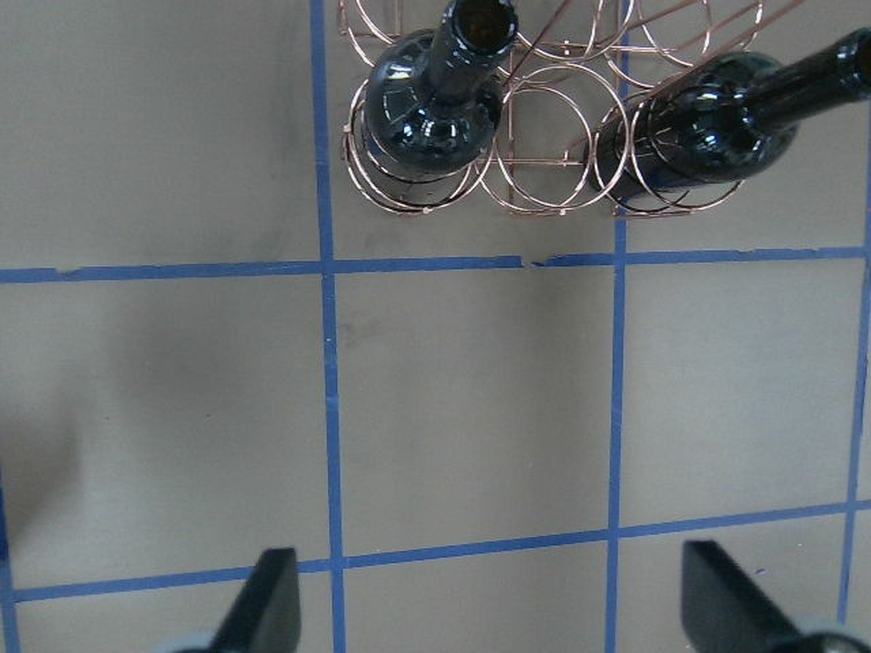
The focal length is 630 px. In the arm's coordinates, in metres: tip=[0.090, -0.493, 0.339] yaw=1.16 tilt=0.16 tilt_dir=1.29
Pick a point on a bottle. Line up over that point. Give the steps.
Bottle: pixel (433, 91)
Going straight down, the gripper lands at: (385, 371)
Offset right in the image ≈ 0.009 m
Offset up in the image ≈ 0.154 m
Image right, in the arm's axes = (cos(yaw), sin(yaw)) = (cos(1.16), sin(1.16)) = (0.399, 0.917)
Image up, in the arm's axes = (-sin(yaw), cos(yaw)) = (-0.917, 0.399)
Move = offset right * image right + offset up * image up = 0.009 * (0.399, 0.917) + 0.154 * (-0.917, 0.399) = (-0.138, 0.070) m
New position = tip + move = (0.090, -0.493) + (-0.138, 0.070) = (-0.048, -0.423) m
Distance to move = sqrt((-0.138)^2 + 0.070^2) = 0.155 m
Lined up before moving (within 0.02 m)? 0.155 >= 0.02, so no
